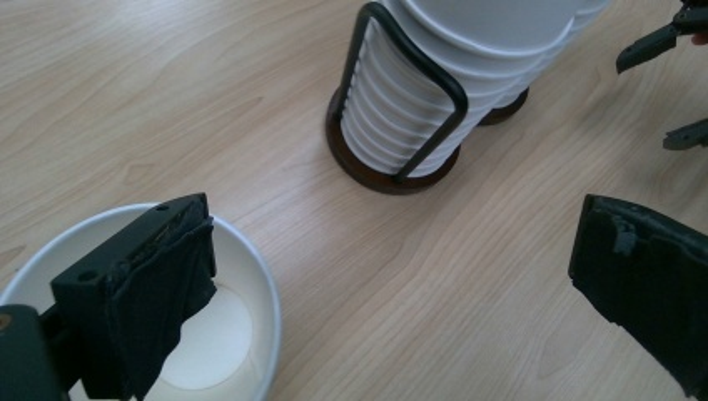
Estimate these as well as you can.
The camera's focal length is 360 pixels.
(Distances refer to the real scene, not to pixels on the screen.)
The distance separating pixel x=421, y=119 and pixel x=35, y=182 is roughly 23.9 centimeters.
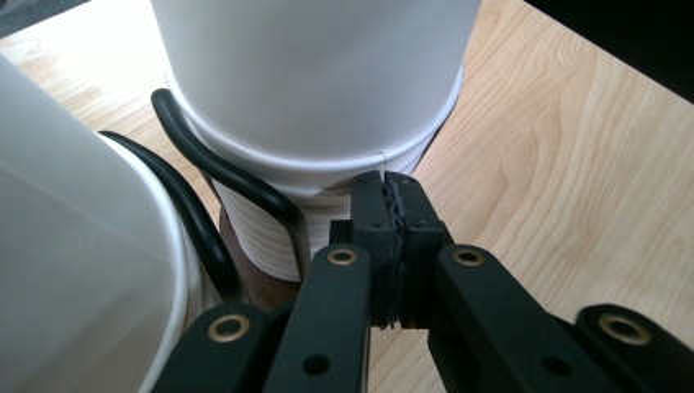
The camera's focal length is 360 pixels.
The distance separating pixel x=549, y=325 and pixel x=563, y=48 is roughly 37.7 centimeters.
